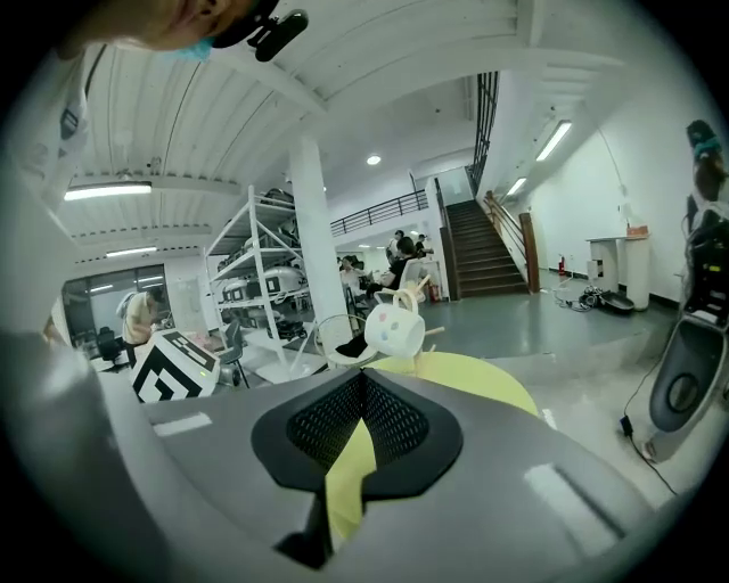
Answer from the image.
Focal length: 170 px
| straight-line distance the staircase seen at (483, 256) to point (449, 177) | 18.7 ft |
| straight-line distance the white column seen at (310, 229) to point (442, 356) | 4.9 ft |
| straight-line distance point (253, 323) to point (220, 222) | 9.1 ft |
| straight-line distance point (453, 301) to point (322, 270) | 7.6 ft |
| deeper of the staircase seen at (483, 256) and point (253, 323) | the staircase seen at (483, 256) |
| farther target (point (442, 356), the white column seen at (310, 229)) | the white column seen at (310, 229) |
